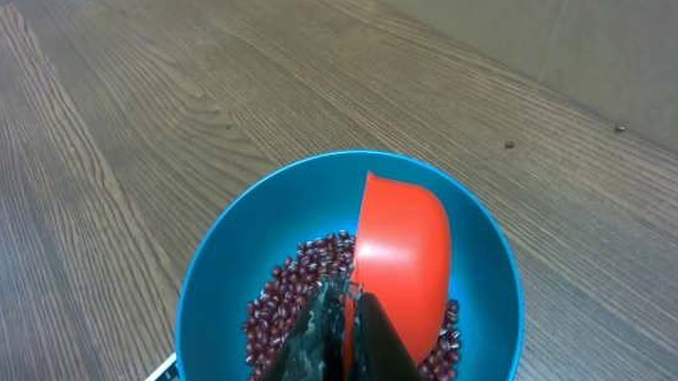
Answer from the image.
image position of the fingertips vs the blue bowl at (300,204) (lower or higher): Lower.
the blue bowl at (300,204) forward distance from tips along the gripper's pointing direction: 6.2 in.
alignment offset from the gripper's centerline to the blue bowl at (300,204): Left 1.4 in and down 2.5 in.
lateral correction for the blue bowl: Left 1.4 in.
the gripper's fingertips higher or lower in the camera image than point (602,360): Higher.
